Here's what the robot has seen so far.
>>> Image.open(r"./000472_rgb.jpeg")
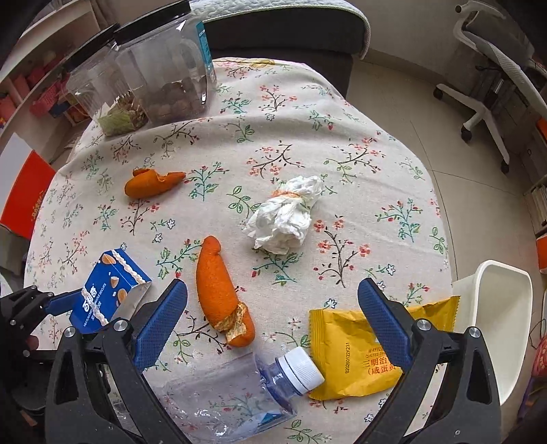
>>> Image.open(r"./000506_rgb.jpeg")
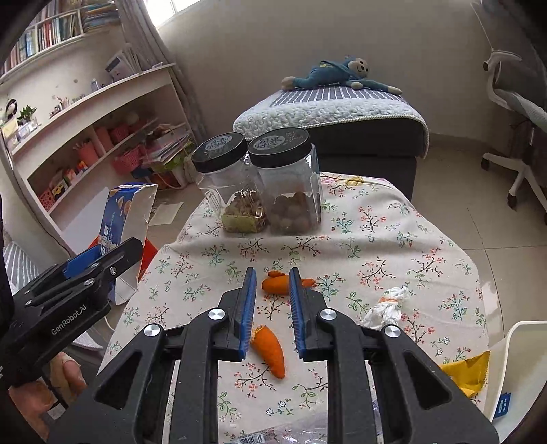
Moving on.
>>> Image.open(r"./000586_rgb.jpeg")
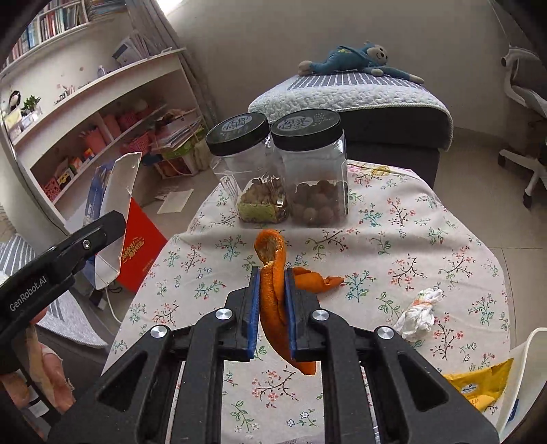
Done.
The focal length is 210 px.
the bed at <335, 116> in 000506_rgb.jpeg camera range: 46.8 cm.
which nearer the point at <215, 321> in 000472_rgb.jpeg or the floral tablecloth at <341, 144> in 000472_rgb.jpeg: The point at <215, 321> in 000472_rgb.jpeg.
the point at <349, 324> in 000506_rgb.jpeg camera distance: 6.9 cm.
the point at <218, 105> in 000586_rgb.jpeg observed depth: 114.4 cm.
